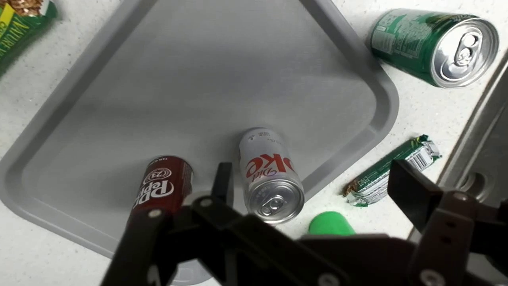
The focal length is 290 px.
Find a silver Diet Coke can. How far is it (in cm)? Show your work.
Position in the image: (267, 174)
Edge pixels: (242, 179), (295, 171)
Size in pixels = √((295 − 242)² + (179 − 171)²) = 54 px
Real size ≈ 5.3 cm
Distance from the camera = focal length × real size ÷ size in pixels = 290 × 5.3 ÷ 54 = 28.5 cm
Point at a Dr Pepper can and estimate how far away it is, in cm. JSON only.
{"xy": [162, 182], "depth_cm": 29.6}
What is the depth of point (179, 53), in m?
0.294
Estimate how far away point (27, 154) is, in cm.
31.7
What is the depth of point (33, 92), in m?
0.296
